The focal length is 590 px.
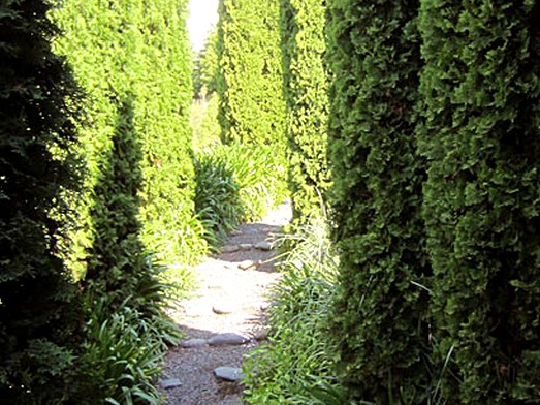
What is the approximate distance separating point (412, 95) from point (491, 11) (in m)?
0.78

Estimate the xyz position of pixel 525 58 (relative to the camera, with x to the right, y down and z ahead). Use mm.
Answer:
(920, -519, 2087)

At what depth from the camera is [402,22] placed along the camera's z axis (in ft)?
9.68

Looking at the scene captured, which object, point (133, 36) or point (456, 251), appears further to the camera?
point (133, 36)

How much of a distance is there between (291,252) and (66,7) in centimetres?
324

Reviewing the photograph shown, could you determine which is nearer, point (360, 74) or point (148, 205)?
point (360, 74)

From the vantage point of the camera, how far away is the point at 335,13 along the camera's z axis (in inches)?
131

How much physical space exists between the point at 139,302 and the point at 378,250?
9.36 feet

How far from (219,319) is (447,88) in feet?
13.6

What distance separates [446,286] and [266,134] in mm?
10254

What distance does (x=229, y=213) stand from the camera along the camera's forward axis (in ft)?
31.0

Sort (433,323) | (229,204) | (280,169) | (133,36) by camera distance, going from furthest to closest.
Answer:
(280,169), (229,204), (133,36), (433,323)

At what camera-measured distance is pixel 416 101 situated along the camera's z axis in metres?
2.90

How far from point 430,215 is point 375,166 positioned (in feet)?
1.53

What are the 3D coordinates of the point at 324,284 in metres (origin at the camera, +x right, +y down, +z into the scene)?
(0.42, 0.63, 4.50)

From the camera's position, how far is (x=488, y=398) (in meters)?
2.25

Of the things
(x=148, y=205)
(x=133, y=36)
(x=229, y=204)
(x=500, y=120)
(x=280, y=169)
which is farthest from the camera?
(x=280, y=169)

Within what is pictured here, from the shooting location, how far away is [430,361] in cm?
291

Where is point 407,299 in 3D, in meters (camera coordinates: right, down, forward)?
(0.68, 0.48, 2.90)

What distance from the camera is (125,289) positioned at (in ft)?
16.6

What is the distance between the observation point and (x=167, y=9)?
8088 millimetres

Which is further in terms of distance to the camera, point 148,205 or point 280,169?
point 280,169

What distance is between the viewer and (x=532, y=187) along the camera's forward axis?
2093 mm
